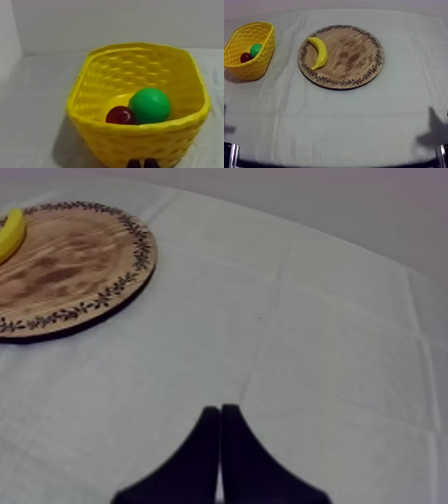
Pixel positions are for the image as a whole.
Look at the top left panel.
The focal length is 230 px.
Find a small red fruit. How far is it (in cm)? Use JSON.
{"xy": [120, 116], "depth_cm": 35.0}
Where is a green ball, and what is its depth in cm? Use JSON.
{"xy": [149, 104], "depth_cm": 36.8}
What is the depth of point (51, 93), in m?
0.509
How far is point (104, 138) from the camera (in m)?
0.273
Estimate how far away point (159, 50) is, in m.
0.425
